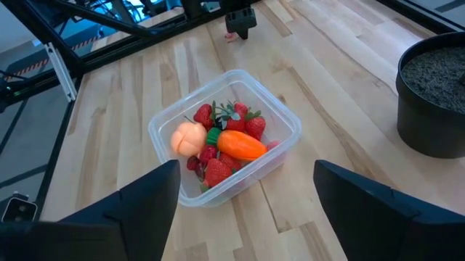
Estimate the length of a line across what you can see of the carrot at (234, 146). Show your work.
True size ≈ 3.4 cm
Edge pixels: (231, 155), (241, 133)
Size in pixels = √((241 − 231)² + (155 − 133)²) = 24 px
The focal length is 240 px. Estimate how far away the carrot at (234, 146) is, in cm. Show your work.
Depth = focal length × true size / size in pixels = 240 × 3.4 / 24 = 34.0 cm
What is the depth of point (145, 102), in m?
0.497
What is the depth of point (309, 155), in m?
0.319
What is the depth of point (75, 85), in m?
0.628
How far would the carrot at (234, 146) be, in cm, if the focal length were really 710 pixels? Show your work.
Depth = focal length × true size / size in pixels = 710 × 3.4 / 24 = 100.6 cm
